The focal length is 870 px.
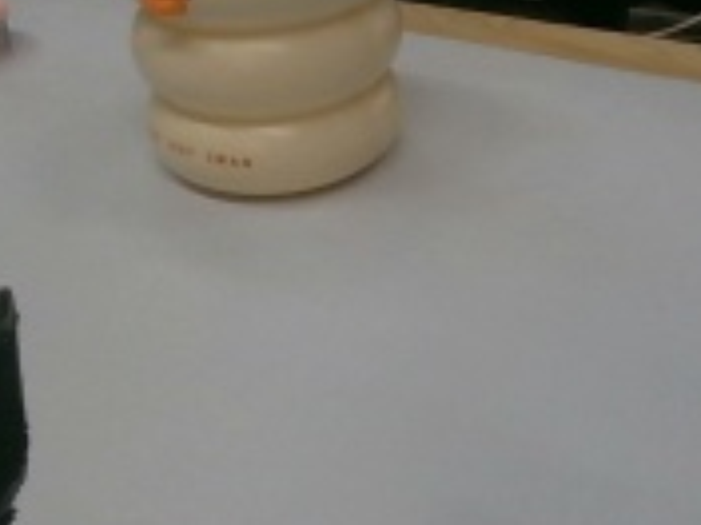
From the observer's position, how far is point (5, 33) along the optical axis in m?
0.48

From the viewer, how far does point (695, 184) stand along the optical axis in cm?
32.3

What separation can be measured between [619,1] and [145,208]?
1.57 m

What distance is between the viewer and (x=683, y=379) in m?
0.24

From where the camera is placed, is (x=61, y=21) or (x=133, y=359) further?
(x=61, y=21)

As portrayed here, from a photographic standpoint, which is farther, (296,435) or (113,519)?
(296,435)

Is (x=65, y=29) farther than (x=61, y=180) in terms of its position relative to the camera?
Yes

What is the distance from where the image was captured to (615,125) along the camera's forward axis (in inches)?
14.36

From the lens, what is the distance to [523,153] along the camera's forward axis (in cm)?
34.7

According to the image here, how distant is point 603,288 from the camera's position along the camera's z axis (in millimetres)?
275

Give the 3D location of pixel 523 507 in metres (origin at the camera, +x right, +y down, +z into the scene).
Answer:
(0.041, 0.059, 0.207)

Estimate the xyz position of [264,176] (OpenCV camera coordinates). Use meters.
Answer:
(-0.032, -0.031, 0.314)

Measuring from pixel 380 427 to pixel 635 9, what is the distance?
5.523 ft

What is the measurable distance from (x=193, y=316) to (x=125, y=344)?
2.3 cm

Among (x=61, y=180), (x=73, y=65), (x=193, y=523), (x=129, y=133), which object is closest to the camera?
(x=193, y=523)

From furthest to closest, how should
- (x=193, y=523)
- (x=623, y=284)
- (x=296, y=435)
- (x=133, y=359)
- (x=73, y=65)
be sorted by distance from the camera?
(x=73, y=65), (x=623, y=284), (x=133, y=359), (x=296, y=435), (x=193, y=523)

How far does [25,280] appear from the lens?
0.29 m

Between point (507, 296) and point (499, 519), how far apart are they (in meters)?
0.09

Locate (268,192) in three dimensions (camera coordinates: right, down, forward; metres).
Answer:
(-0.031, -0.025, 0.320)

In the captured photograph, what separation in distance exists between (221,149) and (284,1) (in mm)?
58

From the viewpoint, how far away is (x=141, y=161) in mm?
358

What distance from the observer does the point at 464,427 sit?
22.8 centimetres

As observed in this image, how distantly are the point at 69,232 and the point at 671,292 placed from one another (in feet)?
0.68
